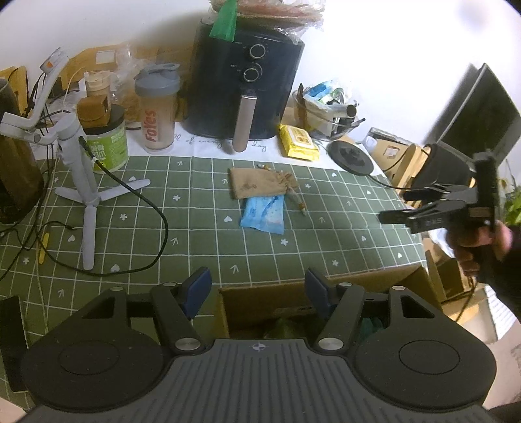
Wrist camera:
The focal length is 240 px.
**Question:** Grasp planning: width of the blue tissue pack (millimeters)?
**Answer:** 75 millimetres

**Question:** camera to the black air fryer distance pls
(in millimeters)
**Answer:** 455 millimetres

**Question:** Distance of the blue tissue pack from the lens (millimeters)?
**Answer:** 447 millimetres

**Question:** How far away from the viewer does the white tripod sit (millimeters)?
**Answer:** 228 millimetres

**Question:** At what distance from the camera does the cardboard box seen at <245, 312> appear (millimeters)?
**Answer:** 233 millimetres

